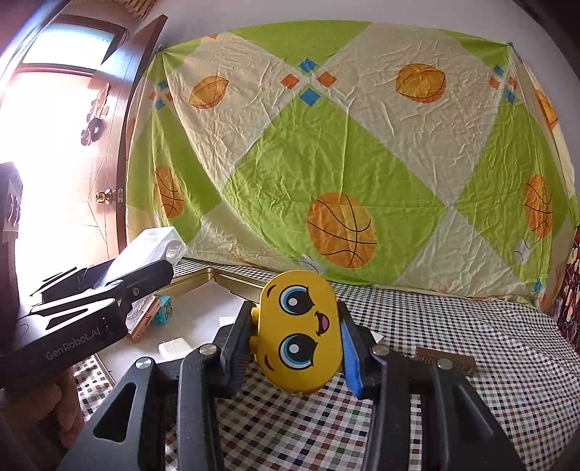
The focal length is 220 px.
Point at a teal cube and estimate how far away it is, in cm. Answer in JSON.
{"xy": [162, 309], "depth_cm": 27.7}
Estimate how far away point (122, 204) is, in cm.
65.1
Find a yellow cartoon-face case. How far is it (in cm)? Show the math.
Position in the image: (298, 332)
Edge pixels: (257, 334), (340, 330)
Apparent span = √((340 - 257)² + (334 - 330)²) = 83 px
Physical span ≈ 3.7 cm
Distance = focal length · physical span / apparent span = 220 · 3.7 / 83 = 9.8 cm
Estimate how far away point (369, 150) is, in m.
0.41
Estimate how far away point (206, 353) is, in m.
0.07
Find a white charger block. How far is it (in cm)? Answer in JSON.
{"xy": [175, 350], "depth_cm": 20.3}
